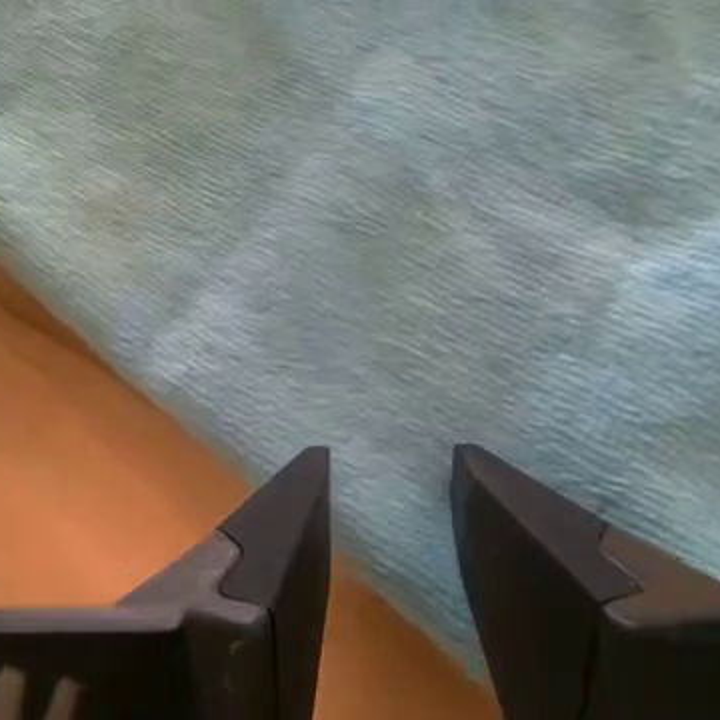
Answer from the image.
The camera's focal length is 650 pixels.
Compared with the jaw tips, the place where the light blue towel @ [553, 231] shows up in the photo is higher.
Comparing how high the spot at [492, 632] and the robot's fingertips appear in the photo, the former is lower.
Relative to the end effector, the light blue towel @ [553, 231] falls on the right.
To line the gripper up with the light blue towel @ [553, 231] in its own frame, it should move 3.0 centimetres right and 3.6 centimetres up.
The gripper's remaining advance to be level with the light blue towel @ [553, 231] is 2.5 centimetres.
